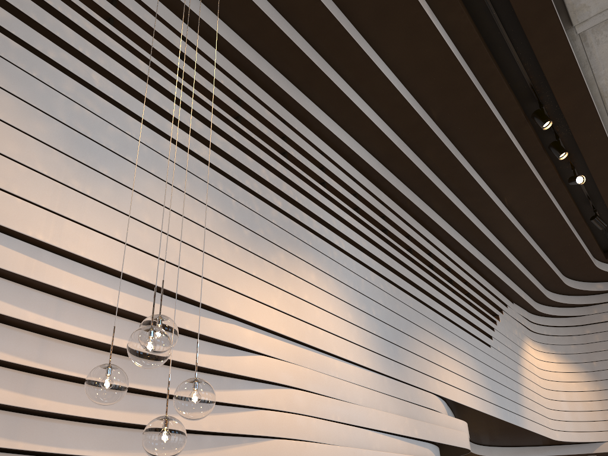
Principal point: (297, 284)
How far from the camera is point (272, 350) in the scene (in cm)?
370

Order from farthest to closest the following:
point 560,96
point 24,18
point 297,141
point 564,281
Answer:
point 564,281
point 560,96
point 297,141
point 24,18

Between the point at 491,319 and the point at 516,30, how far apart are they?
436 centimetres

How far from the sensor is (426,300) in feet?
20.2

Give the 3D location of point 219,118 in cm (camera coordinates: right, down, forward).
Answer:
(-61, -129, 407)

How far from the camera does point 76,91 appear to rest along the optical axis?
293 cm

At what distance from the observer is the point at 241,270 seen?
365cm

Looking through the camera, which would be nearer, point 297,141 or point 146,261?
point 146,261

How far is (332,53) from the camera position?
191 inches

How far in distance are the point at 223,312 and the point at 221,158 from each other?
3.86 feet

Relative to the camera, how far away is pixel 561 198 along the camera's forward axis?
25.4ft

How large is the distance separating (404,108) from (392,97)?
0.21 metres

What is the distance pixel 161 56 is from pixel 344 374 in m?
2.80

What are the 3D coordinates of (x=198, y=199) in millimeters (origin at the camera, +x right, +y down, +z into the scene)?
(-661, -569, 3485)

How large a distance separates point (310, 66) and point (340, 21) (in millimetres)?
451

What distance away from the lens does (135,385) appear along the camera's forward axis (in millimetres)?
2955

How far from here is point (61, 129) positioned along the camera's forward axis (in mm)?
2778

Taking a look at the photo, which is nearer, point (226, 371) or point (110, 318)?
point (110, 318)

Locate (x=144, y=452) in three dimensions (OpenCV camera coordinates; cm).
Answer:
(-89, 97, 303)

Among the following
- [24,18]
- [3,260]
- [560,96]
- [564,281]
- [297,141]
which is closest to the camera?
[3,260]

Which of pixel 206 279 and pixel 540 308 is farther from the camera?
pixel 540 308

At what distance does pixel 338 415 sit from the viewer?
4.04 m

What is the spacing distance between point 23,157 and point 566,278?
9.64m
